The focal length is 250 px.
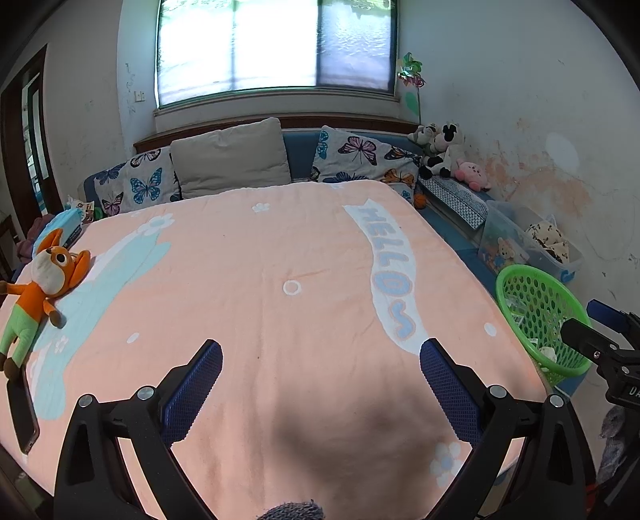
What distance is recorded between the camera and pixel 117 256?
0.385 metres

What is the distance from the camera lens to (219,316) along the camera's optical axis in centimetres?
29.0

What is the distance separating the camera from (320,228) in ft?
1.502

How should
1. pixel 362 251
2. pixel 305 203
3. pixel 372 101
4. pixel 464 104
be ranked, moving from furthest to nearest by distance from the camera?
pixel 372 101
pixel 464 104
pixel 305 203
pixel 362 251

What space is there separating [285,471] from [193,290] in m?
0.268

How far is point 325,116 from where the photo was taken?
54.11 inches

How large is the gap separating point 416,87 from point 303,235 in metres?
1.542

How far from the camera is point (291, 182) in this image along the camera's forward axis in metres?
1.277

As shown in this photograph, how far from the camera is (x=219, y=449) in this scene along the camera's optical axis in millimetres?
165

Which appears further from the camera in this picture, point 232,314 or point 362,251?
point 362,251

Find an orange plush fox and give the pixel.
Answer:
[38,280]

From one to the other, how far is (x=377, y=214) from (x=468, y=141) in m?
1.150

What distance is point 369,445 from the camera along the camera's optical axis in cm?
17.6

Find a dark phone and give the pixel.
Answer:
(22, 416)

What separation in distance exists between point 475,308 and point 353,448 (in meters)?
0.257

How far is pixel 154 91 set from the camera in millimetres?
1254

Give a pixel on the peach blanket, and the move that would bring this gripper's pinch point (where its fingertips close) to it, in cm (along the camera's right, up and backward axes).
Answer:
(260,280), offset (-8.3, 2.3, -21.3)

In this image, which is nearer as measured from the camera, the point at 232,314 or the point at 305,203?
the point at 232,314

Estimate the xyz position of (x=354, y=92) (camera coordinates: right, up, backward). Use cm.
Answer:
(29.0, 149.1, -163.1)

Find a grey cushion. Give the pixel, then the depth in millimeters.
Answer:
[230, 158], 1058 millimeters

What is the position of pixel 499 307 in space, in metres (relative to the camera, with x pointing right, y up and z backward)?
(0.288, -0.057, -0.314)

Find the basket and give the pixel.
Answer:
(536, 312)
